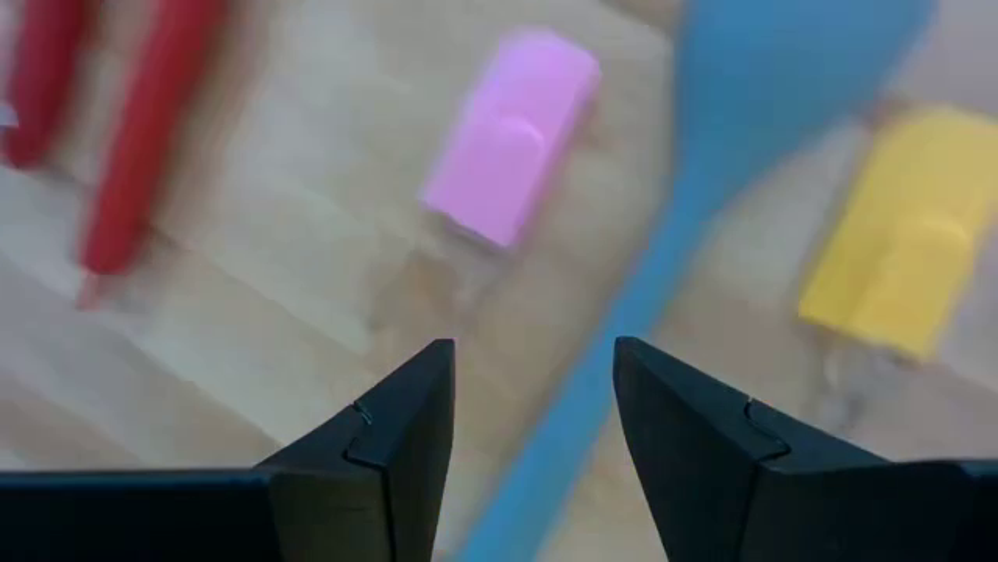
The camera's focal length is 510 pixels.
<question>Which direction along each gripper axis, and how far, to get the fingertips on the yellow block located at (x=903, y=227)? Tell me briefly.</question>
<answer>Approximately 91 mm to the right, 24 mm up and 26 mm forward.</answer>
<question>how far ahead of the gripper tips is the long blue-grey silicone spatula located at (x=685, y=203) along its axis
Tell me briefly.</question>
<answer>41 mm ahead.</answer>
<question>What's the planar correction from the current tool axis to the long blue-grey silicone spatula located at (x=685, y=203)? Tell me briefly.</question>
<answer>That's 41 mm to the right and 27 mm up.</answer>
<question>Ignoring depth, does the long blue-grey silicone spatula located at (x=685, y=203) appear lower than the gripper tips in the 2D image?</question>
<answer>No.</answer>
